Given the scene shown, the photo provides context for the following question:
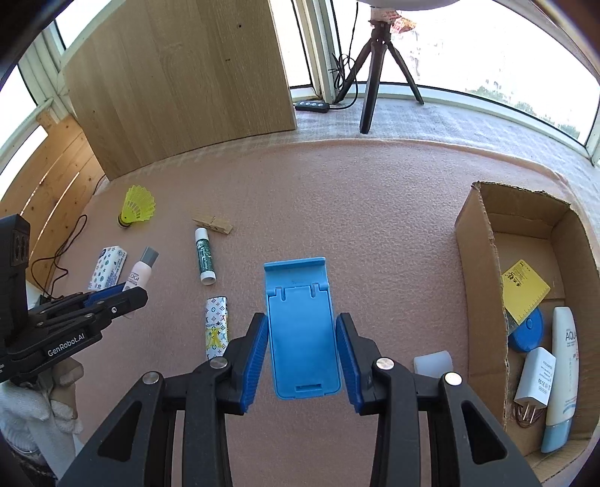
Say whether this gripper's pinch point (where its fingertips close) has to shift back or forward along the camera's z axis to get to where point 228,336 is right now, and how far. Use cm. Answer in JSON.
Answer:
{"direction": "forward", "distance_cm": 6.7}

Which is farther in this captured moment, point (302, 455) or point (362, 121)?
point (362, 121)

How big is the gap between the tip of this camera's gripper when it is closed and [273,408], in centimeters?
9.2

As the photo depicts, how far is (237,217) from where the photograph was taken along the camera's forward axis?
0.264 metres

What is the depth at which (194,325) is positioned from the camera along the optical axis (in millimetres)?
208

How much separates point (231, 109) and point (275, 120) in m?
0.079

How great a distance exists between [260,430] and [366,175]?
0.286m

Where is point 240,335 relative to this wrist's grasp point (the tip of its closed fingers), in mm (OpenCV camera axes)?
(-55, 30, 66)

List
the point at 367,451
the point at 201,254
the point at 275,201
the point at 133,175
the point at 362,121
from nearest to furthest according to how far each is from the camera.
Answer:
the point at 367,451 → the point at 201,254 → the point at 275,201 → the point at 362,121 → the point at 133,175

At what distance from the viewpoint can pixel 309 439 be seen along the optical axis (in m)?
0.142

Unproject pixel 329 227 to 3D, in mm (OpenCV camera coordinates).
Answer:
(29, -33, 231)

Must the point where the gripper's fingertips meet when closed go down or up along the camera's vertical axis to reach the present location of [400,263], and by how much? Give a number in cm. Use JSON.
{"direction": "up", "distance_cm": 3.4}

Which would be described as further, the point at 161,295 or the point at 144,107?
the point at 144,107

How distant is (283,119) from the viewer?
328mm

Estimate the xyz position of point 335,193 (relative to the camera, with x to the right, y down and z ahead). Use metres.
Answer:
(0.038, -0.075, 0.252)

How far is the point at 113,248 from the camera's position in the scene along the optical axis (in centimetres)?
25.9

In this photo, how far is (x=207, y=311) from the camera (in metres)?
0.201

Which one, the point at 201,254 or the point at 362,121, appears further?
the point at 362,121

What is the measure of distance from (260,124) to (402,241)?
0.299 m

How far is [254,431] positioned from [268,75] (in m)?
0.440

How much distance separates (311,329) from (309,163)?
236mm

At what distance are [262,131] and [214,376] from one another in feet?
1.266

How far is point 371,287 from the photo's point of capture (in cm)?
19.4

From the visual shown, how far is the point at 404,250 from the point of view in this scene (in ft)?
0.665

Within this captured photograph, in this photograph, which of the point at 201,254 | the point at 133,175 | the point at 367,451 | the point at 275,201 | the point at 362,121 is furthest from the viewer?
the point at 133,175

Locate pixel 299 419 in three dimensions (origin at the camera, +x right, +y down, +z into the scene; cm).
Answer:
(-0.2, 12.4, 15.1)

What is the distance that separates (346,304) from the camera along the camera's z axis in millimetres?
191
